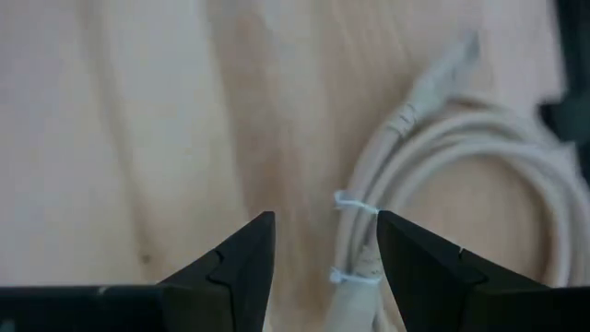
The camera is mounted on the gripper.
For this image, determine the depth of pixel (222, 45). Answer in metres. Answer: about 0.129 m
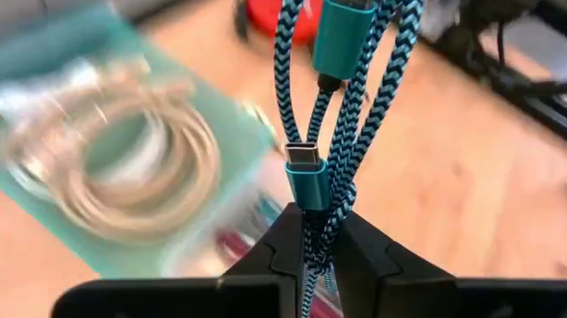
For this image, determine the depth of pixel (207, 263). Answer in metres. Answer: about 0.286 m
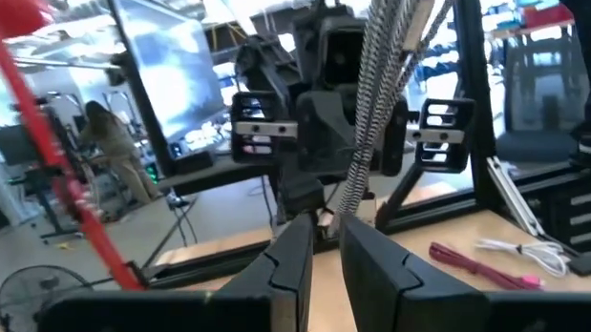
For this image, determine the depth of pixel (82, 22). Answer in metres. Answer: about 4.649 m
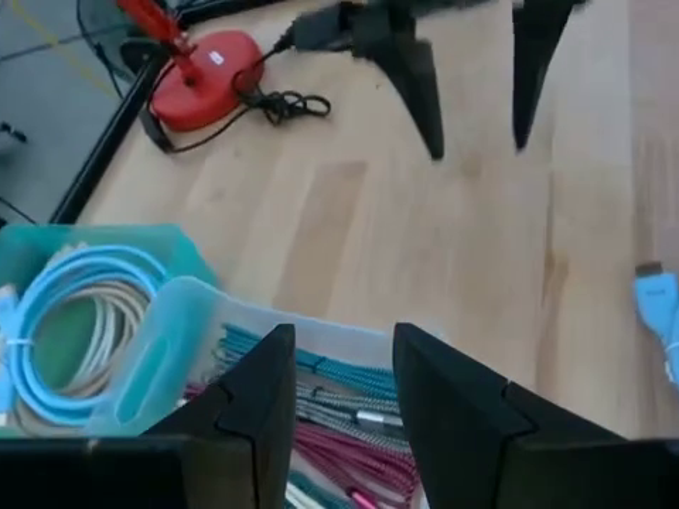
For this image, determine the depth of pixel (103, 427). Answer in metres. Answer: about 0.275 m
